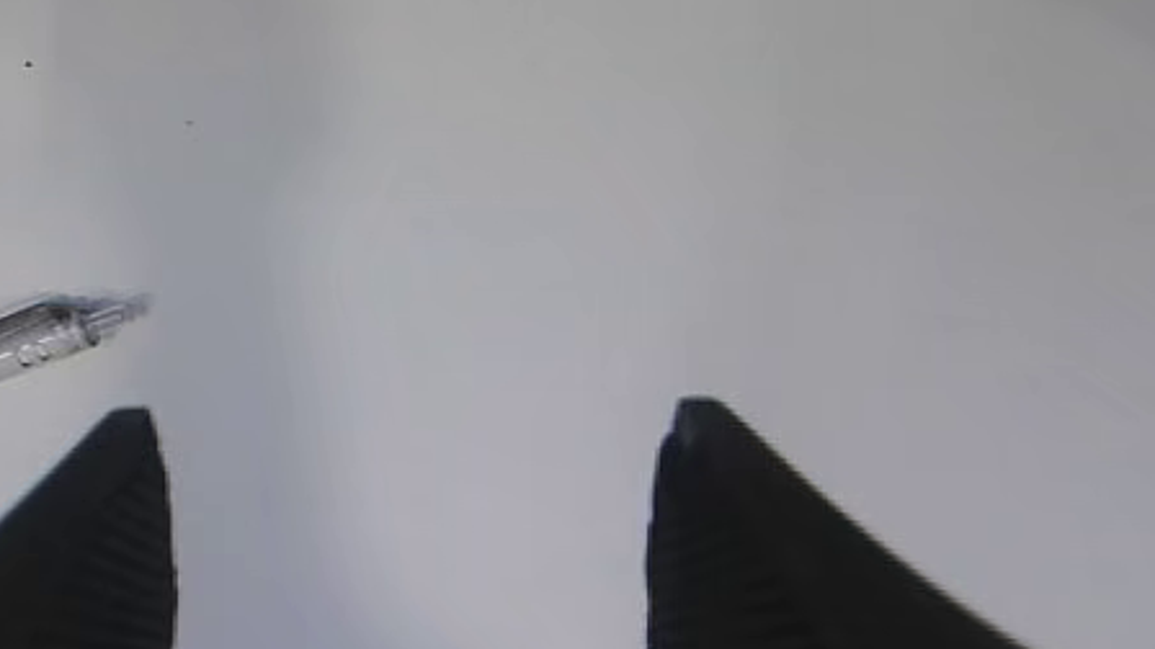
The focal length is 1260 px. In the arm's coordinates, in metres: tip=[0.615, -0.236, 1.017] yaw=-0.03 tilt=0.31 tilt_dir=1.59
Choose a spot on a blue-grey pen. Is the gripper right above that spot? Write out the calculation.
Blue-grey pen: pixel (52, 328)
Spot straight below the gripper: (399, 175)
Gap right in the image: about -0.092 m
Gap up in the image: about -0.039 m
Image right, in the arm's axes = (cos(yaw), sin(yaw)) = (cos(-0.03), sin(-0.03)) = (1.000, -0.030)
Image up, in the arm's axes = (-sin(yaw), cos(yaw)) = (0.030, 1.000)
Move = gap right * image right + gap up * image up = -0.092 * (1.000, -0.030) + (-0.039) * (0.030, 1.000) = (-0.093, -0.036) m
Target = tip + move = (0.615, -0.236) + (-0.093, -0.036) = (0.522, -0.272) m
Distance to move = sqrt((-0.093)^2 + (-0.036)^2) = 0.100 m
Lined up (within 0.02 m)? 0.100 >= 0.02, so no
